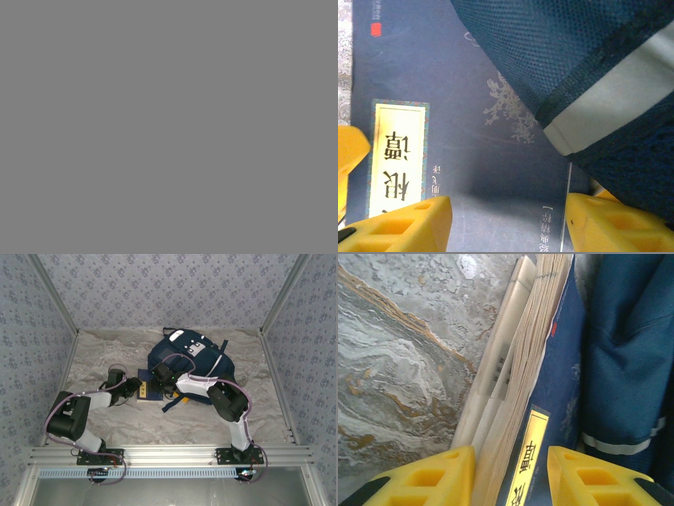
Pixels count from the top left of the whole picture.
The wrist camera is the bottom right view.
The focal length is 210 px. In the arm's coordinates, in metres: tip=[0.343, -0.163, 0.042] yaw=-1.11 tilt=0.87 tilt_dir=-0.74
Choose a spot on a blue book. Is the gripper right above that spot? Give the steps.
Blue book: pixel (550, 385)
Where the gripper would land: (509, 456)
Offset right in the picture ≈ 0.040 m
Offset up in the picture ≈ 0.027 m
Picture right, in the arm's axes = (cos(yaw), sin(yaw)) = (cos(-1.11), sin(-1.11)) = (0.445, -0.896)
Picture up, in the arm's axes = (-sin(yaw), cos(yaw)) = (0.896, 0.445)
Move = offset right × picture right + offset up × picture up = 0.040 × (0.445, -0.896) + 0.027 × (0.896, 0.445) = (0.042, -0.024) m
Goal = tip + move = (0.343, -0.163) + (0.042, -0.024) = (0.385, -0.187) m
Length of the move = √(0.042² + (-0.024)²) = 0.048 m
Lined up (within 0.02 m)? 0.048 ≥ 0.02, so no
